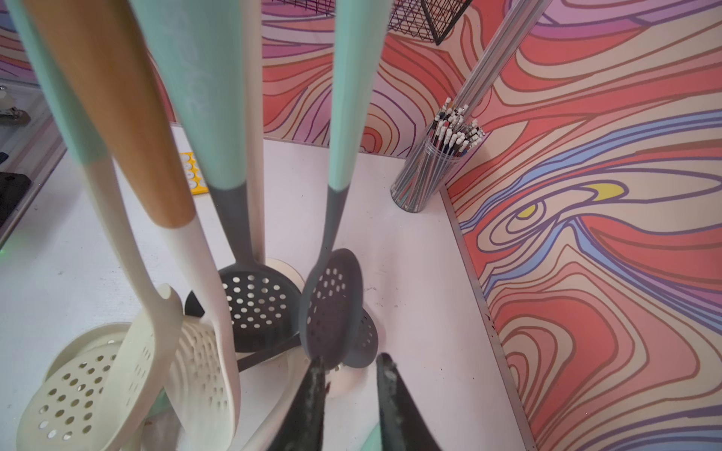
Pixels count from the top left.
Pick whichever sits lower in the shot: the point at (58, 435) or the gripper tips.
the point at (58, 435)

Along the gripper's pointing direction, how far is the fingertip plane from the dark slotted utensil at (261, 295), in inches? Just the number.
4.8

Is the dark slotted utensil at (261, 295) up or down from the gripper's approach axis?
down

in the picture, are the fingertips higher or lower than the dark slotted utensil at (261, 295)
lower

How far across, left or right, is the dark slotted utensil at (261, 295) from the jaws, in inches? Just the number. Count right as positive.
-3.3

